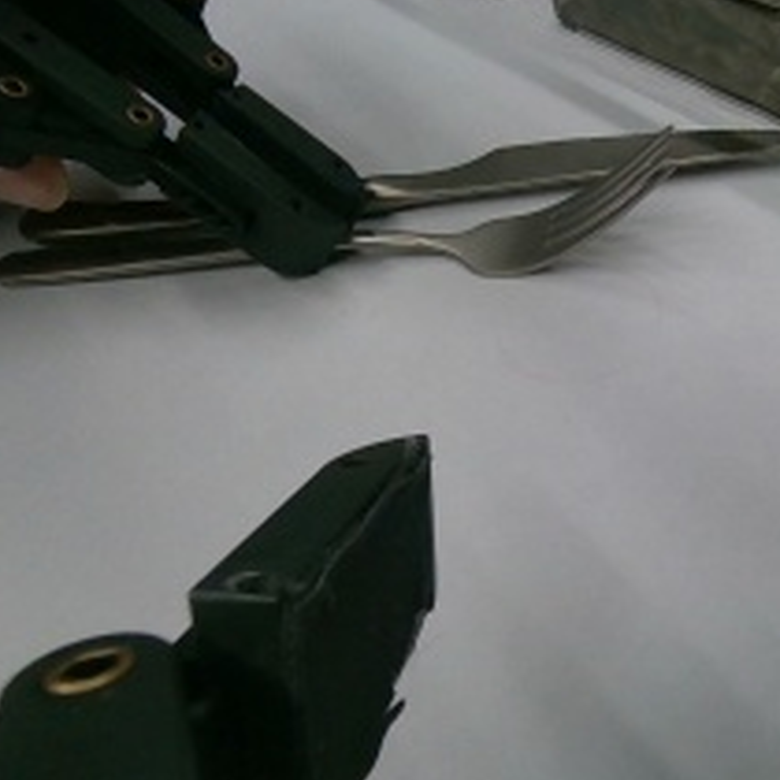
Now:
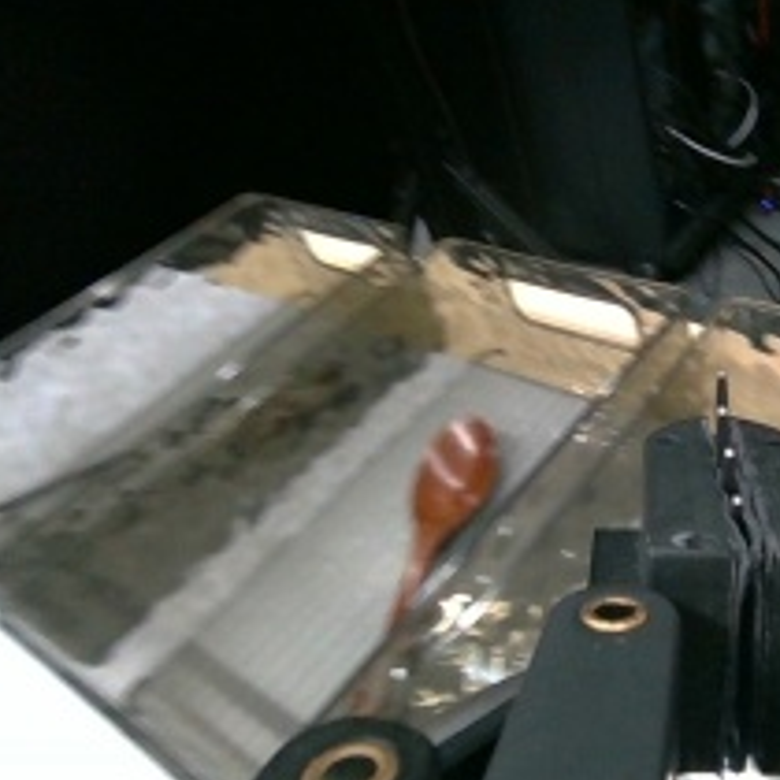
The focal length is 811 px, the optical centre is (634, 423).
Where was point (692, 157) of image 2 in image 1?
out of view
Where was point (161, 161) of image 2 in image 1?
out of view
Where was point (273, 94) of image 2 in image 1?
out of view
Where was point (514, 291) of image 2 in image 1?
out of view
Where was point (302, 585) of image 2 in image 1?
out of view
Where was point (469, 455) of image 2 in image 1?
out of view
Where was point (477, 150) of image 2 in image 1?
out of view
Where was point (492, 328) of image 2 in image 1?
out of view
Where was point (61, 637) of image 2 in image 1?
out of view
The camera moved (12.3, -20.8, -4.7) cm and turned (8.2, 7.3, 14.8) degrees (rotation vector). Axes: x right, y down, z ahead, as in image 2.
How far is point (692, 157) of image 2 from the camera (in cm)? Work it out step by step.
Same point in image 1: out of view, so can't triangulate
Depth by eye ≈ 163.4 cm
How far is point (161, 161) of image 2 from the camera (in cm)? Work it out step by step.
Same point in image 1: out of view, so can't triangulate
Depth by eye ≈ 103.0 cm
